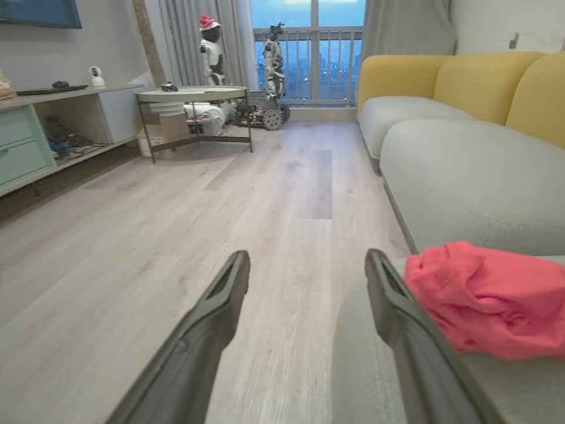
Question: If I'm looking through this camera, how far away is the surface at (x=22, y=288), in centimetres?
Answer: Roughly 101.4 cm.

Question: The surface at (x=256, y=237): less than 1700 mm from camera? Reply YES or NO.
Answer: YES.

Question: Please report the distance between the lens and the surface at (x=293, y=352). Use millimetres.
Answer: Roughly 725 mm.

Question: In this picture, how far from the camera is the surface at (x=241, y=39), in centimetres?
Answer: Roughly 329.0 cm.

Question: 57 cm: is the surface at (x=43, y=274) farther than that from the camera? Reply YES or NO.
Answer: YES.

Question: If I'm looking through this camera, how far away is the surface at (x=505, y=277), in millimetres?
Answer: Roughly 251 mm.

